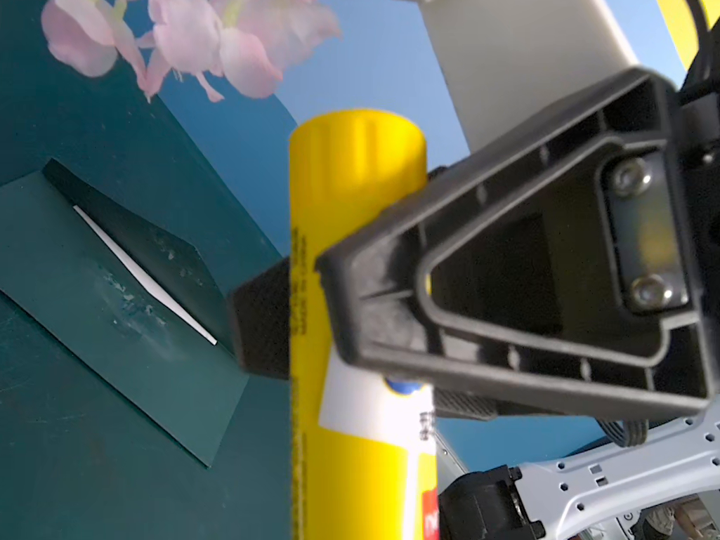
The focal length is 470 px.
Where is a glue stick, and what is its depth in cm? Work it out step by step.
Pixel: (358, 529)
Opposite edges: (292, 413), (433, 411)
Size in pixels = sqrt((433 - 292)^2 + (413 - 411)^2) = 141 px
Actual size: about 2.4 cm
Depth = focal length * actual size / size in pixels = 470 * 2.4 / 141 = 8.0 cm
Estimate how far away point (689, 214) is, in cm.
10.0
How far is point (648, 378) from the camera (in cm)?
9.0
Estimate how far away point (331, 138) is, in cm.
7.7
